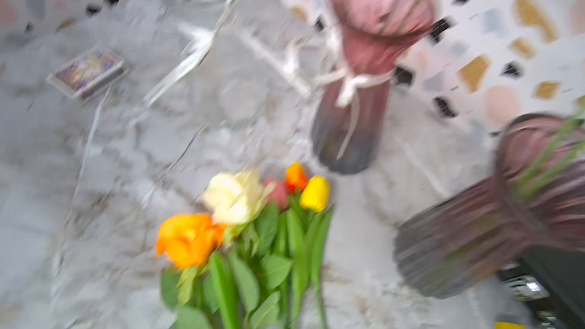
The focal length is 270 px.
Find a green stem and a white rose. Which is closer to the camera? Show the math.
Green stem: pixel (527, 173), depth ≈ 19.9 cm
White rose: pixel (235, 196), depth ≈ 28.6 cm
Depths: 19.9 < 28.6
Answer: green stem
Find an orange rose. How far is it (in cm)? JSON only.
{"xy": [190, 237], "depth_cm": 29.4}
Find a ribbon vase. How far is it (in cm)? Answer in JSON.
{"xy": [382, 10], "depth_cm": 24.9}
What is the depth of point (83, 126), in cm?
39.7
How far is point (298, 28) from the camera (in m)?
0.531
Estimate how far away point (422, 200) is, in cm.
39.7
